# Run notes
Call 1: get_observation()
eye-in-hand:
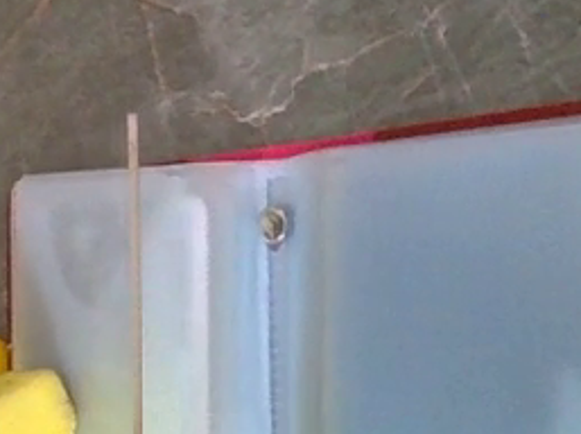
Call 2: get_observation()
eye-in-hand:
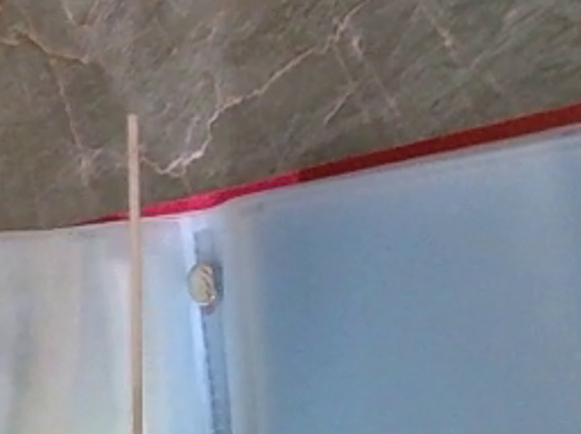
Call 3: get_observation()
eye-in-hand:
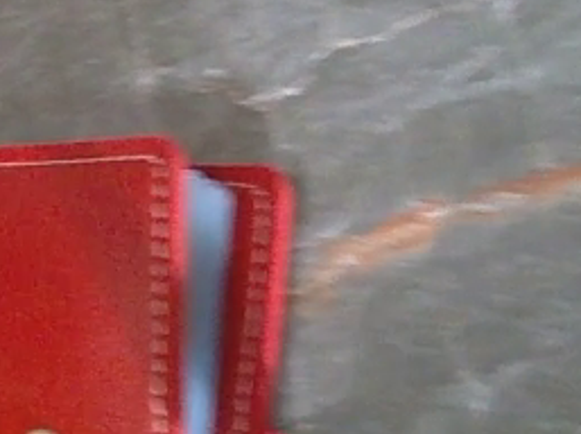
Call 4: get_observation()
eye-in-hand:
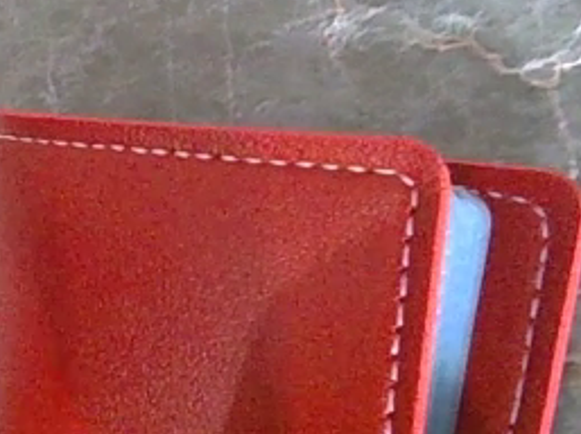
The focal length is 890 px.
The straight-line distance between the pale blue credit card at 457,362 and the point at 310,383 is 16 mm.
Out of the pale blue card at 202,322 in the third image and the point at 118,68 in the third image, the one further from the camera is the point at 118,68 in the third image.
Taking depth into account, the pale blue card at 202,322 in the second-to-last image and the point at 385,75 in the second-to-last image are 46 mm apart.
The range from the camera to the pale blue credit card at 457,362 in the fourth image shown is 95 mm.
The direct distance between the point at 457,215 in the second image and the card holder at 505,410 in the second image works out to 23 mm.
